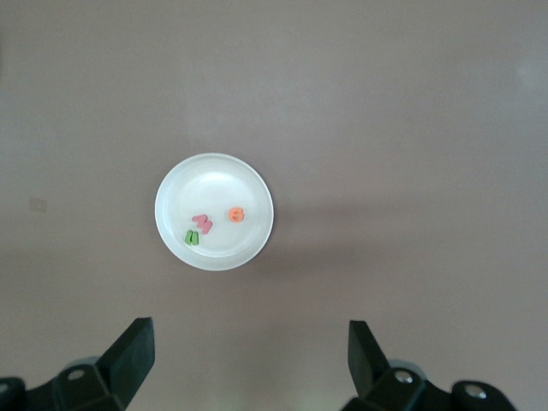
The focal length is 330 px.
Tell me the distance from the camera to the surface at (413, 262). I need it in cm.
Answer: 58.9 cm
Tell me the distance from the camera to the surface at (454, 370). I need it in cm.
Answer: 62.5 cm
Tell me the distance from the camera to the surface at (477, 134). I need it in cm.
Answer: 54.8 cm
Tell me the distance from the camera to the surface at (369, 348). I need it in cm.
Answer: 12.2 cm
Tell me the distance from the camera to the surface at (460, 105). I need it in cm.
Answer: 54.1 cm
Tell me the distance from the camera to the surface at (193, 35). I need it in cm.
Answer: 52.7 cm
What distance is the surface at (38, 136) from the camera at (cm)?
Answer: 55.7 cm
